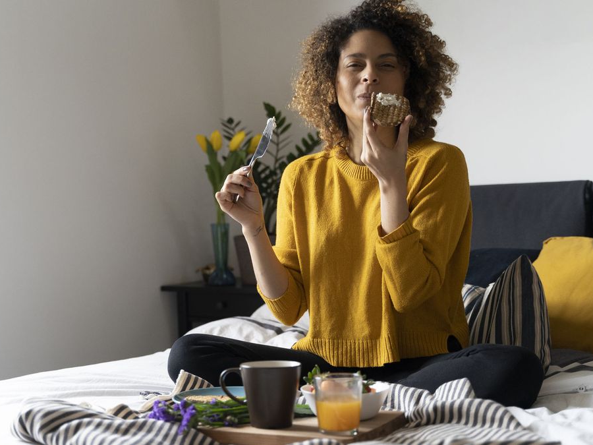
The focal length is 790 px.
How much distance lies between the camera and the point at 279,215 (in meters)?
1.90

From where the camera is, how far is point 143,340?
10.4 feet

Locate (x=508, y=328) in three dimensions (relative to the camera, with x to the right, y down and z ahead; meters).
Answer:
(0.48, 0.24, 1.80)

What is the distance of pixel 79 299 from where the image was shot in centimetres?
289

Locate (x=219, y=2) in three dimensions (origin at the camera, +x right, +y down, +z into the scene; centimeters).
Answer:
(-35, -99, 355)

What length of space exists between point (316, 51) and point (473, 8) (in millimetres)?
1122

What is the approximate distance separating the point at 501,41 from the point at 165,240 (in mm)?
1529

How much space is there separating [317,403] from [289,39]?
8.20 feet

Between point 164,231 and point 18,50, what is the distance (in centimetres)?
96

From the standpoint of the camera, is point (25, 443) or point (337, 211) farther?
point (337, 211)

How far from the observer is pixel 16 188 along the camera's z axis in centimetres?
265

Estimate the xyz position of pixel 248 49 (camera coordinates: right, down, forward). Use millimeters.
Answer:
(-212, -756, 3456)

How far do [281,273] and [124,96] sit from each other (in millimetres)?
1595

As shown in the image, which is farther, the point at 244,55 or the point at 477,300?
the point at 244,55

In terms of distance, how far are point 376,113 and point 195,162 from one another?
1.93 metres

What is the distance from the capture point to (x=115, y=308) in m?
3.04

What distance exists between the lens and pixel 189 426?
1051 mm

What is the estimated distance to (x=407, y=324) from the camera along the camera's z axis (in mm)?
1649

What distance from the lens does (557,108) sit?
2.64 metres

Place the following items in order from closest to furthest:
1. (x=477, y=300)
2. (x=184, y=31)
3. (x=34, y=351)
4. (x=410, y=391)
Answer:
(x=410, y=391) < (x=477, y=300) < (x=34, y=351) < (x=184, y=31)

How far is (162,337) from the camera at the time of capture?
10.7 ft

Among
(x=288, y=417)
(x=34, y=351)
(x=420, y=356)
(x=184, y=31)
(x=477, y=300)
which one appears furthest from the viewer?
(x=184, y=31)

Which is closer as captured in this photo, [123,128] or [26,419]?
[26,419]
